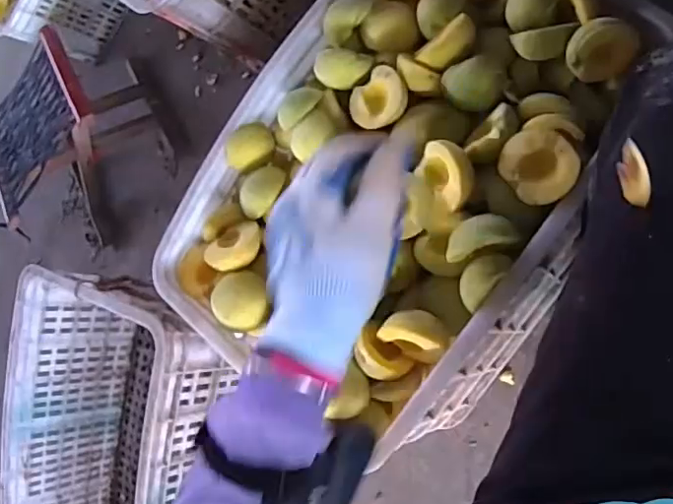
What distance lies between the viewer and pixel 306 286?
31.9 centimetres

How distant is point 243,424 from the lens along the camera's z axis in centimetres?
29.2

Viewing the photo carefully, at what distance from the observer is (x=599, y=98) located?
0.50 metres

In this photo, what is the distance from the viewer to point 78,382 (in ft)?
2.97

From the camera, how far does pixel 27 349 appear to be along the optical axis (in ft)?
2.64

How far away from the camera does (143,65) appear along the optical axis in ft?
3.53

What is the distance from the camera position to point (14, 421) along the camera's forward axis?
0.80 m
